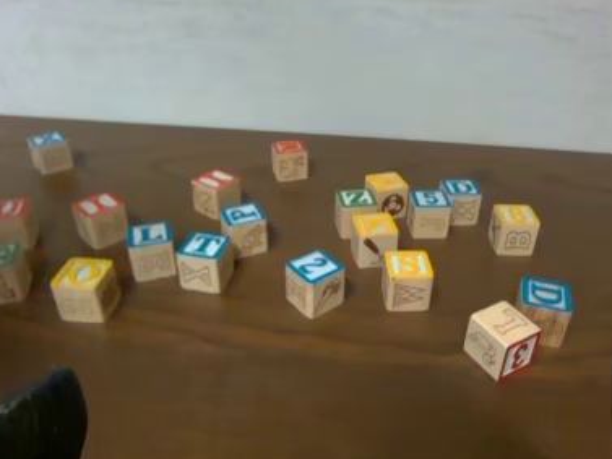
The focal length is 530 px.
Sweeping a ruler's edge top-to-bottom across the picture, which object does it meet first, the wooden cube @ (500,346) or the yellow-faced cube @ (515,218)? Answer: the yellow-faced cube
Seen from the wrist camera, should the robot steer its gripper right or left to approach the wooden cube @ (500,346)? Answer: right
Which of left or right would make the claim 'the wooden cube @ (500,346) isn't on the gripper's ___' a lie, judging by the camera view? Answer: right
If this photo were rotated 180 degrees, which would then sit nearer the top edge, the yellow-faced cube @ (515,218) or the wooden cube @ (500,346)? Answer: the wooden cube
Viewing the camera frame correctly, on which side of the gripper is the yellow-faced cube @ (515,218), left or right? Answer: right
